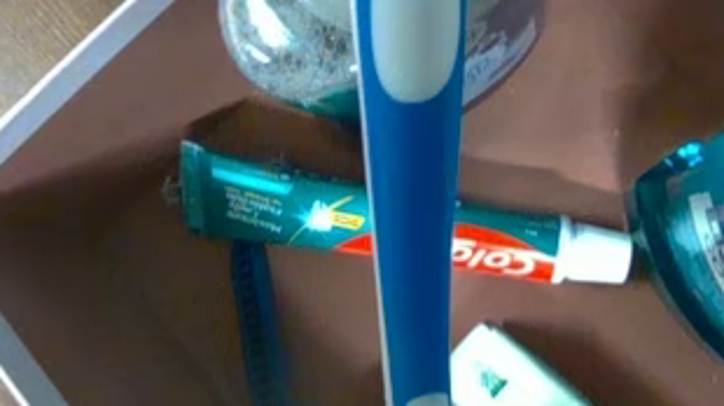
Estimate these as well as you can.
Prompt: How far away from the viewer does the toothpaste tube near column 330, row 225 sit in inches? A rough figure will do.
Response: 10 inches

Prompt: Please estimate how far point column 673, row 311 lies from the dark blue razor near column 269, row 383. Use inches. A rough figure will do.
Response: 5 inches

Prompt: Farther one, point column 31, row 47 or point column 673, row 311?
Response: point column 31, row 47

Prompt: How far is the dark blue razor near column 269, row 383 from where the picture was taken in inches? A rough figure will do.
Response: 10 inches

